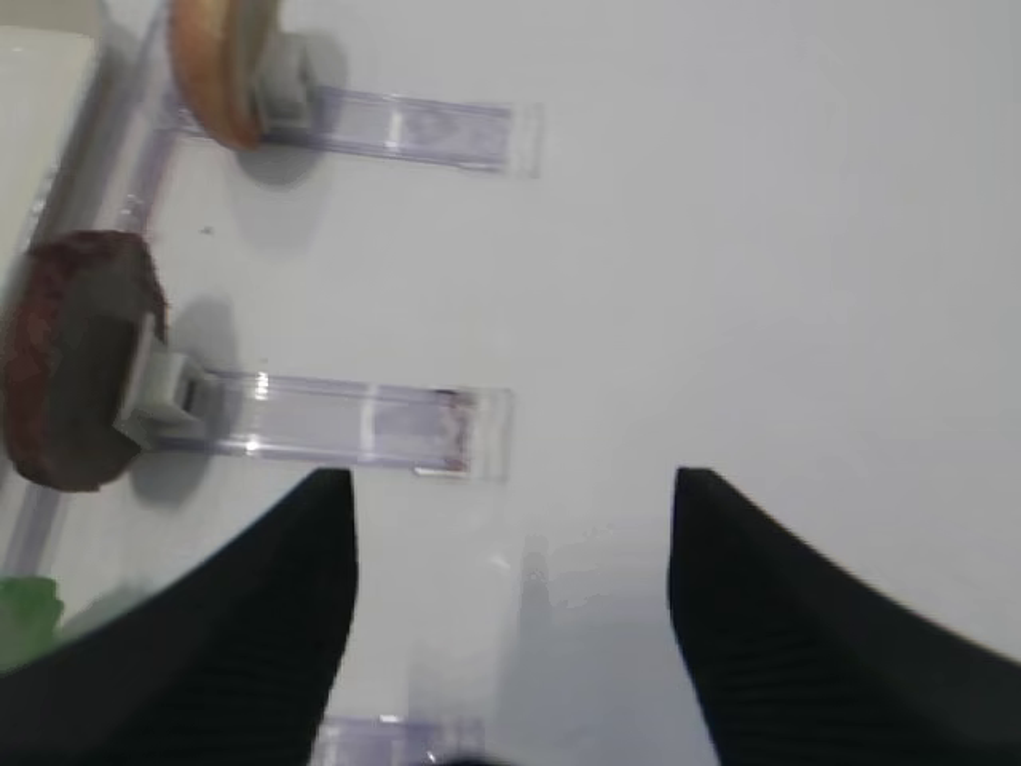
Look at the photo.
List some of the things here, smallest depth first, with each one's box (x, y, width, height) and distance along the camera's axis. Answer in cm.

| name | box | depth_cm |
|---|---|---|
| brown toy patty | [3, 231, 163, 261] | 23.5 |
| green toy lettuce | [0, 578, 64, 94] | 23.6 |
| clear plastic strip | [0, 484, 62, 92] | 29.2 |
| clear plastic strip | [155, 373, 357, 106] | 31.7 |
| clear plastic strip | [113, 129, 62, 106] | 33.7 |
| white plastic tray | [0, 0, 104, 287] | 36.5 |
| clear plastic strip | [168, 86, 373, 90] | 36.8 |

